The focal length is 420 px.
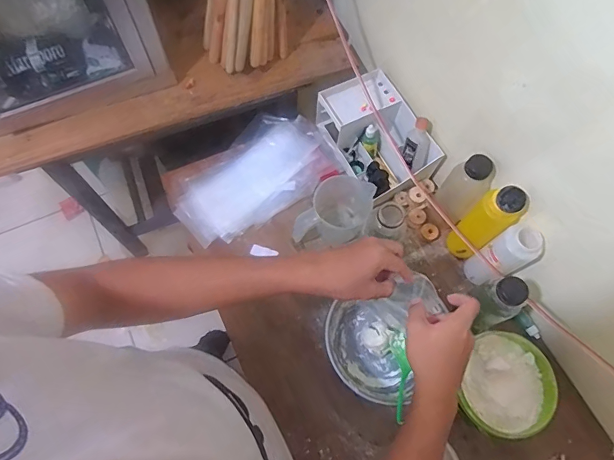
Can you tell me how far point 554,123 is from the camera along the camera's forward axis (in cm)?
56.7

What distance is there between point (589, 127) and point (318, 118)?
19.76 inches

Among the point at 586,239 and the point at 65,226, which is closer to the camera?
the point at 586,239

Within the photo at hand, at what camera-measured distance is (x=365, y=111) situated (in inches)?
32.38

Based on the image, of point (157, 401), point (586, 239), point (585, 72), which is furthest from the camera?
point (586, 239)

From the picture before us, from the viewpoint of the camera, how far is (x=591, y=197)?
0.55 m

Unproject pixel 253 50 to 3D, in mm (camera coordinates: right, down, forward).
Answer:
(-100, -333, 783)

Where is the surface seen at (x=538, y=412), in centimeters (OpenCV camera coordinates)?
(35.8, 28.3, 65.4)

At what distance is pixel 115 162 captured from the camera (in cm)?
143.9

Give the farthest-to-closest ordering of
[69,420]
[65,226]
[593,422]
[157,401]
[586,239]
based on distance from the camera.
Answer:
[65,226] > [593,422] > [586,239] > [157,401] > [69,420]

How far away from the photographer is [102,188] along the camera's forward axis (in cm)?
149.6

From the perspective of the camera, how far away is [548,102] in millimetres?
564

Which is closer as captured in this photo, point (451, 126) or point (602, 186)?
point (602, 186)

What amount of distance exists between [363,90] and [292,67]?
0.16 m

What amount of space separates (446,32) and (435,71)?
0.248 ft

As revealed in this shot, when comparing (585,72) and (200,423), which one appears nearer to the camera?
(200,423)

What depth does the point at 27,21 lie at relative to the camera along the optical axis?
0.71m

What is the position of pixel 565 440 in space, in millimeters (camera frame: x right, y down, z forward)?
(421, 344, 688)

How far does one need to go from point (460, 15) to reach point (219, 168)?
49.9 centimetres

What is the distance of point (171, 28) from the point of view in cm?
88.8

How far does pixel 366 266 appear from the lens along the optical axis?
1.551 feet

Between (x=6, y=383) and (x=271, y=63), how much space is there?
72.9 cm

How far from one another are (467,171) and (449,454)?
0.44m
